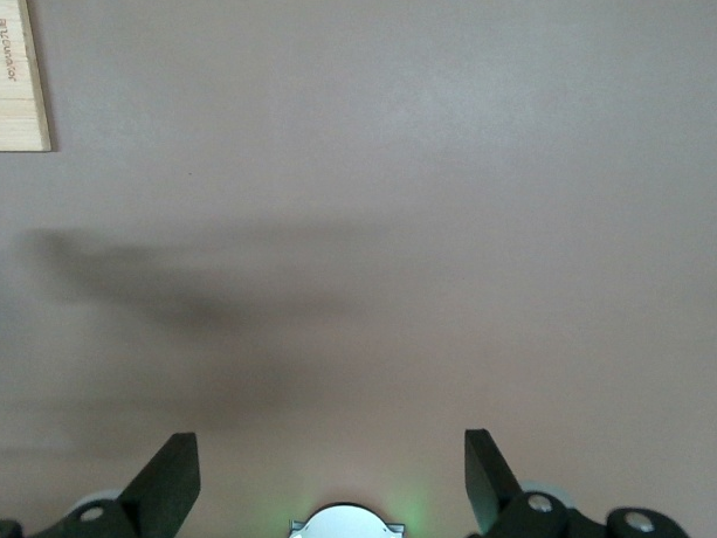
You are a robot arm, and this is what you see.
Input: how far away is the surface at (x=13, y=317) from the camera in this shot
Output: 669 mm
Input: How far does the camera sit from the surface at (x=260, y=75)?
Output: 573 mm
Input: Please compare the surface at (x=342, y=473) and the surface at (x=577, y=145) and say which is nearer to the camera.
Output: The surface at (x=577, y=145)
